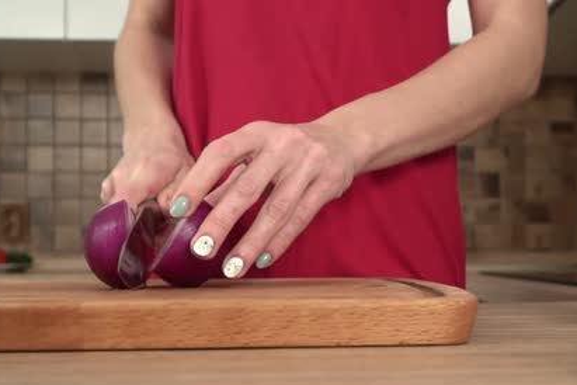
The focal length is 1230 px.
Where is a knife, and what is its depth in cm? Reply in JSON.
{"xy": [142, 243], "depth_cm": 86.4}
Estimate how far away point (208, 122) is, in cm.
112.6
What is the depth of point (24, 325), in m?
0.704
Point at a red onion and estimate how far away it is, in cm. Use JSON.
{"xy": [143, 249], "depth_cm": 86.7}
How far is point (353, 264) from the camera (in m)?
1.079
